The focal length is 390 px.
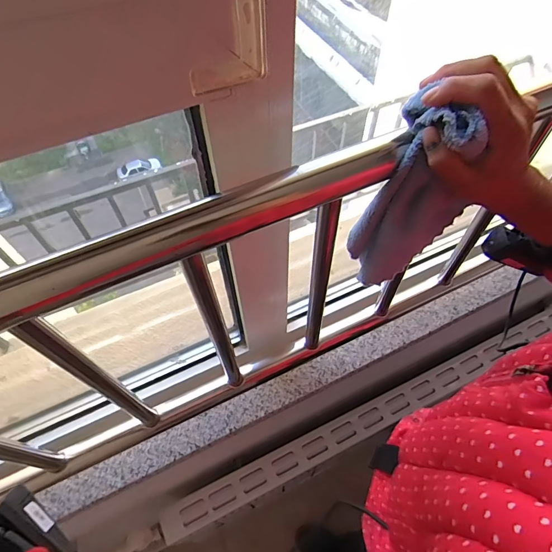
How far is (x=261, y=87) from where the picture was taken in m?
0.340

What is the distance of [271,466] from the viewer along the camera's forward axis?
0.786m

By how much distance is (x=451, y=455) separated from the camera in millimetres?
253

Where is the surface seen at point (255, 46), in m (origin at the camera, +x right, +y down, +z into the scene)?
(-0.011, -0.122, 0.206)

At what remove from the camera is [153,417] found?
55.3 cm

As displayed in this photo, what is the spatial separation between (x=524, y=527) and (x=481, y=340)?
0.906 metres

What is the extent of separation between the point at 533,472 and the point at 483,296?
26.60 inches

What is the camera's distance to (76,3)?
17.2cm

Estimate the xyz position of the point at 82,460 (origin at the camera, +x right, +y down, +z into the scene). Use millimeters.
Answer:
(-267, 254, 536)

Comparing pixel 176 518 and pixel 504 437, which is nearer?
pixel 504 437

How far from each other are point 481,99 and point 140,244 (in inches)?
10.16

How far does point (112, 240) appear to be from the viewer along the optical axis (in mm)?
270

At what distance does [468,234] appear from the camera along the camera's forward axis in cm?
59.9

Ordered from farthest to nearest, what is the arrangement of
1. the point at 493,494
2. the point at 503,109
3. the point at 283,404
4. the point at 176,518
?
the point at 176,518
the point at 283,404
the point at 503,109
the point at 493,494

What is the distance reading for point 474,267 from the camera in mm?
721

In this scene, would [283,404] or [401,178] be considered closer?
[401,178]

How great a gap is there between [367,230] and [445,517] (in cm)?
23.6

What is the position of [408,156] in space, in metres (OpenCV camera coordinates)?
(0.105, -0.095, 0.310)

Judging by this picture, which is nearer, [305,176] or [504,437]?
[504,437]

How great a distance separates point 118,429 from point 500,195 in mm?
557

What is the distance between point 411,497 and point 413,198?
0.235 meters

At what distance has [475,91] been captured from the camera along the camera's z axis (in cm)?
26.6

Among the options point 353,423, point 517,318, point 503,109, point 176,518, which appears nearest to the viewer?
point 503,109
